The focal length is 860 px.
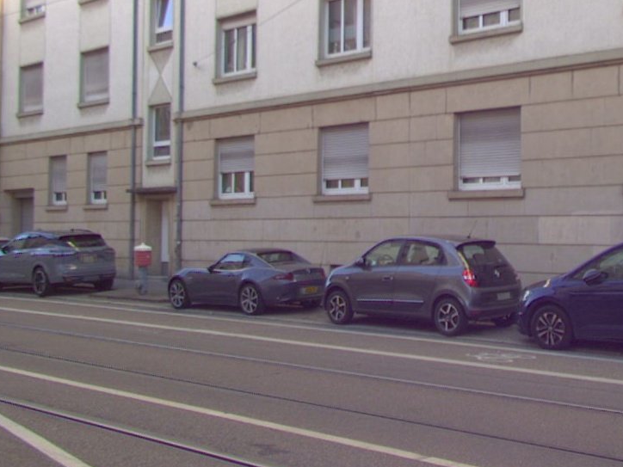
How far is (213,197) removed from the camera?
78.9 feet

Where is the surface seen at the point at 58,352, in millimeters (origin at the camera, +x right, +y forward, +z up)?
(-3147, 11652, -1463)

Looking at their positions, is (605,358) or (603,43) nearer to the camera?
(605,358)

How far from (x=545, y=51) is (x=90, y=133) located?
16781 millimetres

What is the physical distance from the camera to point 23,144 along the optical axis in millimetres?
31967

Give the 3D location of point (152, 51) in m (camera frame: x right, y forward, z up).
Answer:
(-4.56, 26.24, 5.25)

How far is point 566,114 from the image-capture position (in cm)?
1586

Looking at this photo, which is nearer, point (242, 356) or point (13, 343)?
point (242, 356)

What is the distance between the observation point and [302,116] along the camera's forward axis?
845 inches

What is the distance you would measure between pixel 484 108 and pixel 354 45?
467cm

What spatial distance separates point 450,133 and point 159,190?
10829 millimetres

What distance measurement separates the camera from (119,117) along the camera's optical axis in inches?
1085

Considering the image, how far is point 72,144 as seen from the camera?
2957cm

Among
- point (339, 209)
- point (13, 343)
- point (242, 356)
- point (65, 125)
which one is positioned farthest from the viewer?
point (65, 125)

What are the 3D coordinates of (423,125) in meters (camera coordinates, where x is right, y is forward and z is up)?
(2.46, 18.48, 2.27)

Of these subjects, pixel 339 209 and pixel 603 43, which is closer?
pixel 603 43

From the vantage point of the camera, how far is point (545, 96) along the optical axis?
53.0 feet

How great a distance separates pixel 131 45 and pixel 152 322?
525 inches

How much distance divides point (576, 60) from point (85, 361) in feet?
33.3

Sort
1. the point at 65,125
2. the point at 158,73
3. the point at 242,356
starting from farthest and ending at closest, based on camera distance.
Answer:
the point at 65,125 → the point at 158,73 → the point at 242,356

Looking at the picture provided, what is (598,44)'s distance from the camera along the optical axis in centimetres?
1539

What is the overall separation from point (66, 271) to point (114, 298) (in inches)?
68.4

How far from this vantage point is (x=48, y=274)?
882 inches
